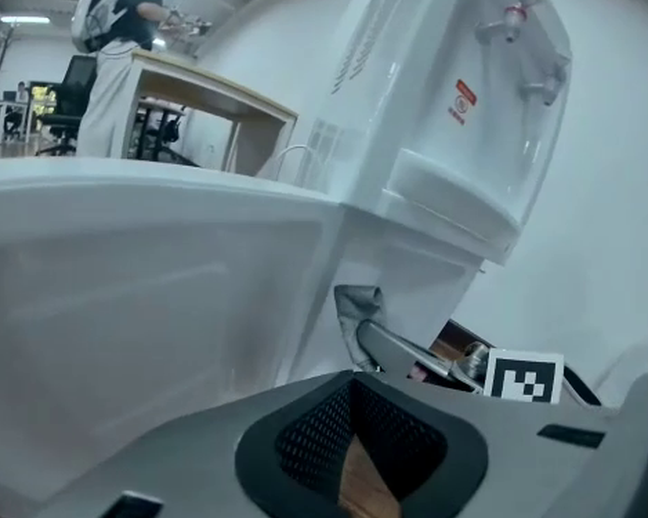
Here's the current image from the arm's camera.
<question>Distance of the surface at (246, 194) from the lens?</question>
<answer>roughly 0.102m</answer>
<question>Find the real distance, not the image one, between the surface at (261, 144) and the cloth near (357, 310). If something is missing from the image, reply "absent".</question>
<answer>roughly 1.650m</answer>
